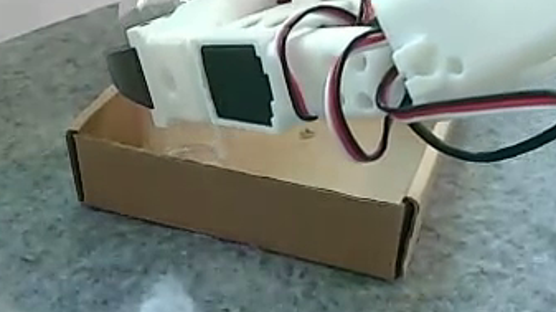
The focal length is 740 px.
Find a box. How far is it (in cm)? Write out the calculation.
Pixel: (287, 193)
Edges: (72, 124), (423, 209)
Size in pixels = sqrt((423 - 72)^2 + (209 - 124)^2) = 361 px
Physical size: about 15.1 cm
Distance from the camera = focal length * physical size / size in pixels = 740 * 15.1 / 361 = 31.0 cm
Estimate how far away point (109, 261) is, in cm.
31.7
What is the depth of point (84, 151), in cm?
32.8
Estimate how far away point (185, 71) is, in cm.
24.5
